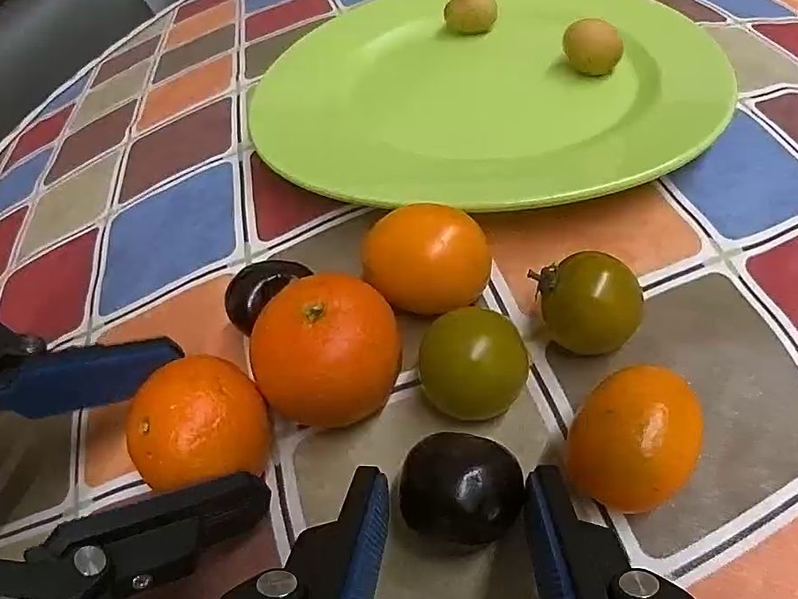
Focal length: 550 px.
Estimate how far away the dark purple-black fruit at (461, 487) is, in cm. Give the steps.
Actual size ≈ 2.4 cm
Edge pixels: (448, 541), (475, 436)
Size in pixels = √((475 - 448)² + (541 - 436)²) = 108 px
Distance from the camera = focal length · actual size / size in pixels = 550 · 2.4 / 108 = 12.2 cm
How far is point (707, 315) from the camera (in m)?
0.15
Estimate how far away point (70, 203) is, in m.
0.25
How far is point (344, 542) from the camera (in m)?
0.09
